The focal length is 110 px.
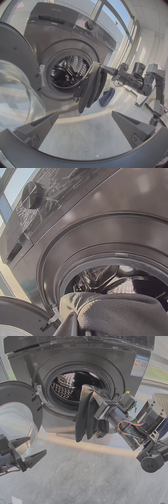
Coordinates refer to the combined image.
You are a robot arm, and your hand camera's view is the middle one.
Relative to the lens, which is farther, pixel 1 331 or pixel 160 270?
pixel 1 331

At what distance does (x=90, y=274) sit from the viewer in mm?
600

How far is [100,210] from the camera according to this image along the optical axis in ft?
0.567

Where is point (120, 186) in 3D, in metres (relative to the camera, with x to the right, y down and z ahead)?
(0.053, -0.096, 0.147)

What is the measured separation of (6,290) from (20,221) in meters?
2.588

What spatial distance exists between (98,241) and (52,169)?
160 mm

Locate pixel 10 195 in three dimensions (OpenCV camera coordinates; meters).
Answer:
(-1.054, -0.826, 1.313)

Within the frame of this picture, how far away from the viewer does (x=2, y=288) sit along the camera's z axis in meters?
2.064

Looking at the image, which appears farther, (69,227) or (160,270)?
(69,227)

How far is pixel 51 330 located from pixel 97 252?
28.0 cm

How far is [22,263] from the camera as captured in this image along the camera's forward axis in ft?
1.025

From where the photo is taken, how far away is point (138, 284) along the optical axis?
492 mm

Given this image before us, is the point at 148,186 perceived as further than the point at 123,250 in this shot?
No

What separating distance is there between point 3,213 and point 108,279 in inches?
61.30

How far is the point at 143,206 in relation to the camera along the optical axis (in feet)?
0.475

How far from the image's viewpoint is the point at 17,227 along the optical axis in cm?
25.9

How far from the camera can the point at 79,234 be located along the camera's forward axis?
0.209 metres

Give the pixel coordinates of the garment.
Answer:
(134, 333)
